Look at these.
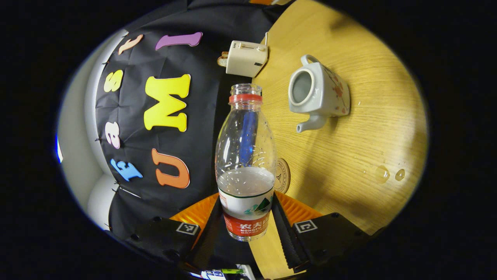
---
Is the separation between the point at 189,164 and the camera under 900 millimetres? Yes.
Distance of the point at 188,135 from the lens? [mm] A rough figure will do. Around 568 millimetres.
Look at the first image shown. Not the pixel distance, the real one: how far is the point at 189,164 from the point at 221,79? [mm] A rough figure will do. Around 518 millimetres.
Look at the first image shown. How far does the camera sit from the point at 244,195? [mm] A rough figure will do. Around 94 millimetres.
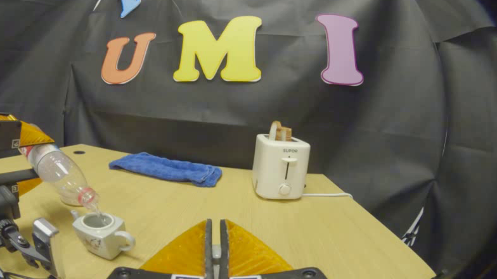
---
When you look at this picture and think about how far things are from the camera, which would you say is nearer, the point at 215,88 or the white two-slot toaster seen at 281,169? The white two-slot toaster seen at 281,169.
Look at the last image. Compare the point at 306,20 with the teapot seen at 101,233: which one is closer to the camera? The teapot seen at 101,233.
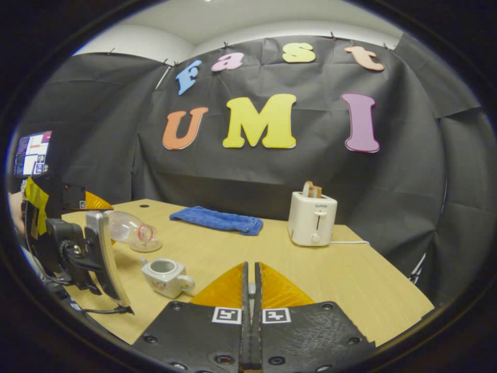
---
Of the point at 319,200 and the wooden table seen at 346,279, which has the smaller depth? The wooden table seen at 346,279.
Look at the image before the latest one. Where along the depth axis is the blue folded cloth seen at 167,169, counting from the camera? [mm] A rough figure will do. Around 592 millimetres.
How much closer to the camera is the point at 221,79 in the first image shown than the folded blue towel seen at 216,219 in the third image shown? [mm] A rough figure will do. 94 millimetres.
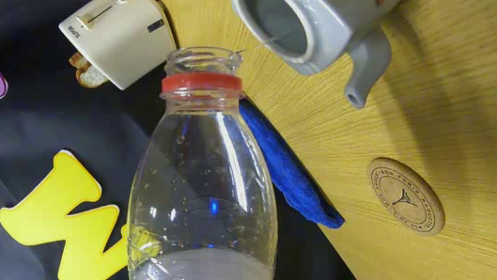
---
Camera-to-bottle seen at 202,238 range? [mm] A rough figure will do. Around 90 millimetres.
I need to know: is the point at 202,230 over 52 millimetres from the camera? Yes.
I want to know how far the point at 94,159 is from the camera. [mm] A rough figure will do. Around 557 millimetres.
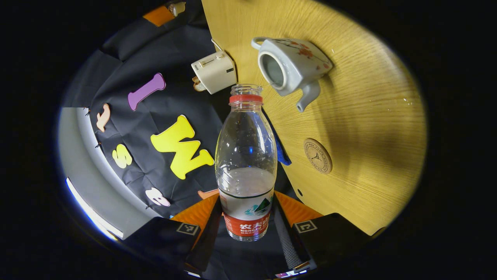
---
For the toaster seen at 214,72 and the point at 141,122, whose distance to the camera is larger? The point at 141,122.
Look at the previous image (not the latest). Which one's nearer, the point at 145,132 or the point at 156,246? The point at 156,246.
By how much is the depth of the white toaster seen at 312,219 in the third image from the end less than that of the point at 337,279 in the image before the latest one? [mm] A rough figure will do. 190 millimetres.
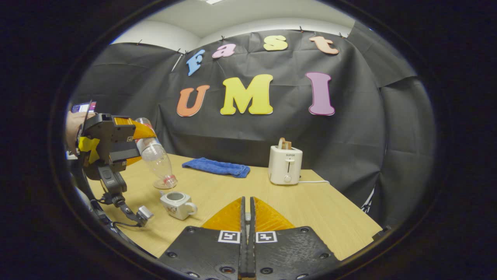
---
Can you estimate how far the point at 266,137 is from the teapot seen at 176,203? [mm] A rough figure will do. Around 589 millimetres.
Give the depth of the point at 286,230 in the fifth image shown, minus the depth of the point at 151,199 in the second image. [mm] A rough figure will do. -343 millimetres.
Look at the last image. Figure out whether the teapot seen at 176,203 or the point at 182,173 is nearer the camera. The teapot seen at 176,203.
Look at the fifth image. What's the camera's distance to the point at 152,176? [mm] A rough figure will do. Around 631 millimetres.
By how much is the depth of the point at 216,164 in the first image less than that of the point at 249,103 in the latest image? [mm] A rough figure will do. 620 millimetres.
